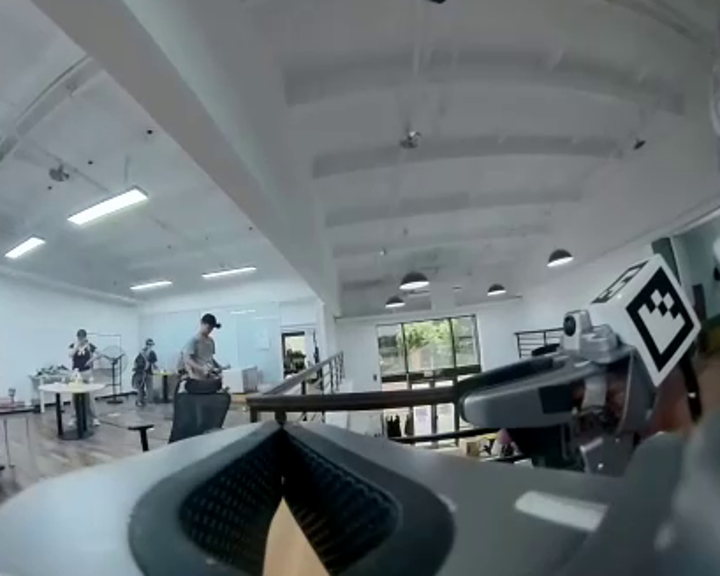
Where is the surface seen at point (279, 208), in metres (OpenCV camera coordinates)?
(-0.578, -0.597, 1.853)

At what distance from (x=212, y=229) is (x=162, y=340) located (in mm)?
3269

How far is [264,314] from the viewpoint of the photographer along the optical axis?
5.893 metres

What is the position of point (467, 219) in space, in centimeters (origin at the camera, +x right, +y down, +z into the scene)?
(237.1, -147.6, 581.5)

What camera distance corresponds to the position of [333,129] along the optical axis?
3.182 meters

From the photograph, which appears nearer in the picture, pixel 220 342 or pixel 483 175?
pixel 483 175

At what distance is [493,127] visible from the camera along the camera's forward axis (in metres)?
3.531

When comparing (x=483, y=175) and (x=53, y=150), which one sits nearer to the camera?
(x=53, y=150)

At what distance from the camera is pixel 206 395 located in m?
1.898

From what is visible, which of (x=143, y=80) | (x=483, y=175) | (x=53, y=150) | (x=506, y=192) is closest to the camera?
(x=143, y=80)

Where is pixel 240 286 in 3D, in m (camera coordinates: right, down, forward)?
(-2.898, -0.058, 5.998)

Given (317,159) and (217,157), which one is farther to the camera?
(317,159)

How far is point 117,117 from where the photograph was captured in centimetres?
179.7

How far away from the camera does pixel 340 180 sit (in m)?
4.164

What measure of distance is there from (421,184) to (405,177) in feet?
1.283

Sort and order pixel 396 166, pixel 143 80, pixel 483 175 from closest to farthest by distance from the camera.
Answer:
pixel 143 80, pixel 396 166, pixel 483 175

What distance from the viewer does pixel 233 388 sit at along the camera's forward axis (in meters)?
2.574

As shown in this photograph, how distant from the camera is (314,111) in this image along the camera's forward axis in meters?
2.839

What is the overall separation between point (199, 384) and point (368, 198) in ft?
13.473

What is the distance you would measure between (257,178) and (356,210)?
151.50 inches

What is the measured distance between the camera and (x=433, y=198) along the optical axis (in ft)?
16.780

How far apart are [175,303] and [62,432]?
13.421ft

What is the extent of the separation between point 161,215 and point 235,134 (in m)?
4.063
